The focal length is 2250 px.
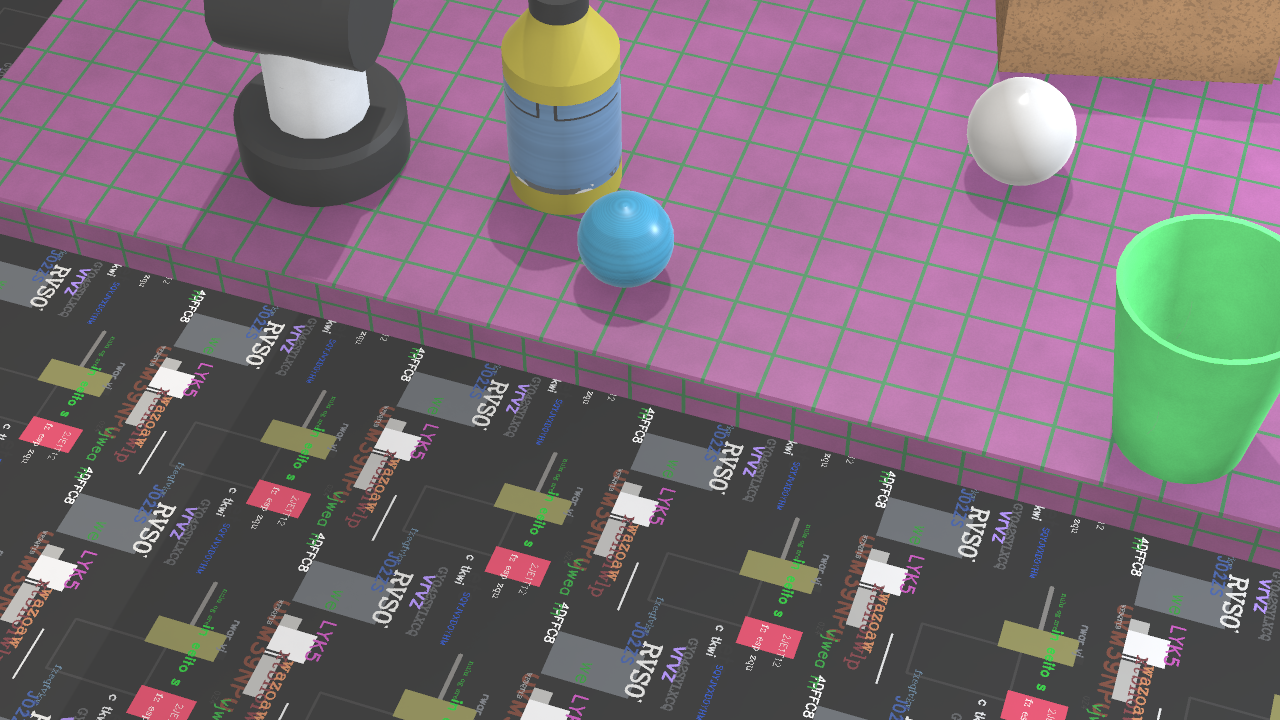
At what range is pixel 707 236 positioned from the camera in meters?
1.170

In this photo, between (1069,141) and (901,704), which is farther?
(901,704)

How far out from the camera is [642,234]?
3.647 feet

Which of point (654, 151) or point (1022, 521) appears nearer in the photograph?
point (654, 151)

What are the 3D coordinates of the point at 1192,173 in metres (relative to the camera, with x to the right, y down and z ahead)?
(0.295, -0.099, 1.198)

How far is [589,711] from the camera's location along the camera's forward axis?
1.717m

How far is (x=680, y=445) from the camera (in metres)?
1.886

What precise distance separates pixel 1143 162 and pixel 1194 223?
6.88 inches

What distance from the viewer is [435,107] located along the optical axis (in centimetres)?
123.5

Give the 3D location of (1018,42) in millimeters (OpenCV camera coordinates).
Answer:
(208, -174, 1233)

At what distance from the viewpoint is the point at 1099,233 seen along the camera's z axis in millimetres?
1170

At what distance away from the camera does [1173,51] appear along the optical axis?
1.229m

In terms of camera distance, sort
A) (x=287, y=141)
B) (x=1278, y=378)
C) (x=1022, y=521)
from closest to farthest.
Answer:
(x=1278, y=378), (x=287, y=141), (x=1022, y=521)

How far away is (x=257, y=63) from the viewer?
4.131 ft

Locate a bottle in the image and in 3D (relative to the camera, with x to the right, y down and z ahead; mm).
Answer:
(562, 106), at (-39, -127, 1122)

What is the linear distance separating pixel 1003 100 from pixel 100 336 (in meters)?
1.052

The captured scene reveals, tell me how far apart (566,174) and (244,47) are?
0.175 metres

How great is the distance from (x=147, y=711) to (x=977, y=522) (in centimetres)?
67.6

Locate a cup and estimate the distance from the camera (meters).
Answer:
[1204,312], 1.069 meters
